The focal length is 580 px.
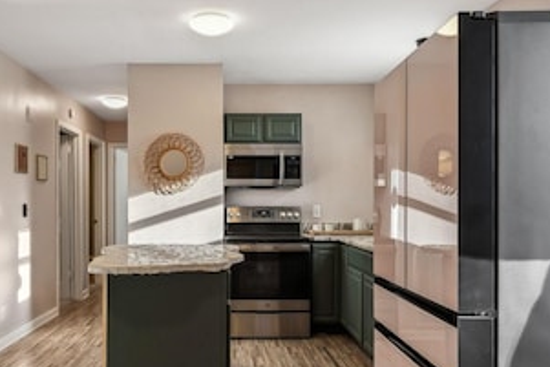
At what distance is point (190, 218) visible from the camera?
5.19 metres

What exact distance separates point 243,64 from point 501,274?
3858 mm

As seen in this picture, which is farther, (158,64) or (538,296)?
(158,64)

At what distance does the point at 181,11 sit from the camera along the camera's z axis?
3.77 meters

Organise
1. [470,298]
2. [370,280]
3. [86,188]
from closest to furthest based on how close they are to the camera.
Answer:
1. [470,298]
2. [370,280]
3. [86,188]

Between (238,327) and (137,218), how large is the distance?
1.35 m

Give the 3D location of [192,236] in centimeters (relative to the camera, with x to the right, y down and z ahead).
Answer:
(-76, 49, 520)

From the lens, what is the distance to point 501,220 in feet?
5.86

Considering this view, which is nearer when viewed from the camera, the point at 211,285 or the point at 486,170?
the point at 486,170

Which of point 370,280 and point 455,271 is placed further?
point 370,280

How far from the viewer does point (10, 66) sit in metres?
4.77

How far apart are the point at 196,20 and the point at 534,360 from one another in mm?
2858

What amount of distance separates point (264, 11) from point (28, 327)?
350 centimetres

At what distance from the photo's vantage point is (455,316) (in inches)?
70.3

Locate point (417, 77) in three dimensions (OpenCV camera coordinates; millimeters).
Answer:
(500, -374, 2136)

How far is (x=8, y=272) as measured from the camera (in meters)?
4.66

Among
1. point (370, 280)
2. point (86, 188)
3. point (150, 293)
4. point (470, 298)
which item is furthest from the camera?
point (86, 188)

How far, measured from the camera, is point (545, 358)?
1.79 m

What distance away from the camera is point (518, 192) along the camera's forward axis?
5.89ft

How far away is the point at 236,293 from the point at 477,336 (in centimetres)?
360

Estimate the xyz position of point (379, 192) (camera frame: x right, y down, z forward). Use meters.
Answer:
(0.46, 0.05, 2.65)

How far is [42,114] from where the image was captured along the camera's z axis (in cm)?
561

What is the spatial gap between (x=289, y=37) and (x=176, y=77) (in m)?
1.26
